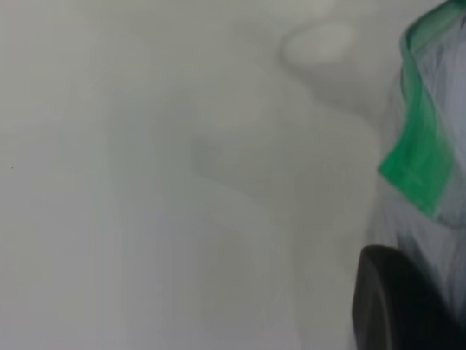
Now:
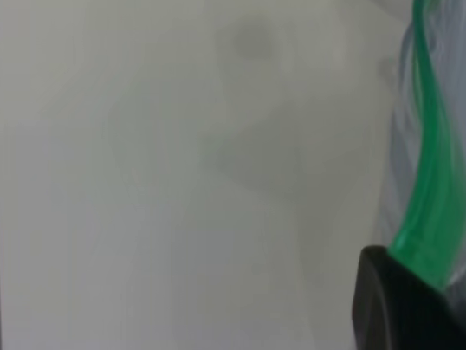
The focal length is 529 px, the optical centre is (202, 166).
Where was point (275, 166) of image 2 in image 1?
[262, 167]
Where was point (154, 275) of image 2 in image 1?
[139, 279]
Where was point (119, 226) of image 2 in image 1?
[102, 228]
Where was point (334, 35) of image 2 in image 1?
[323, 33]
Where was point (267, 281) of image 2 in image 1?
[254, 285]
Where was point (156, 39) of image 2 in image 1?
[141, 36]
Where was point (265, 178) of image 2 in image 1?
[252, 179]
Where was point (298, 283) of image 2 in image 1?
[286, 286]
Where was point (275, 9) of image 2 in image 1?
[262, 7]
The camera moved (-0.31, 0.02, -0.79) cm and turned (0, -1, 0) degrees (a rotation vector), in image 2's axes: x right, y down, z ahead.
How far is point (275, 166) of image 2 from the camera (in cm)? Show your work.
Same point in image 1: (262, 167)
Lens distortion: small
Corrected for the turn = (262, 167) rotated by (0, 1, 0) degrees = (271, 167)
Shift in x = 271 − 275 = -4 px, too small to triangulate
Depth ≈ 33.1 cm
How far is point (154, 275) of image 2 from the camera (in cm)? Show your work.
Same point in image 1: (139, 279)
Lens distortion: small
Corrected for the turn = (139, 279) rotated by (0, 1, 0) degrees = (148, 279)
Shift in x = 148 − 154 = -6 px, too small to triangulate
Depth ≈ 33.1 cm
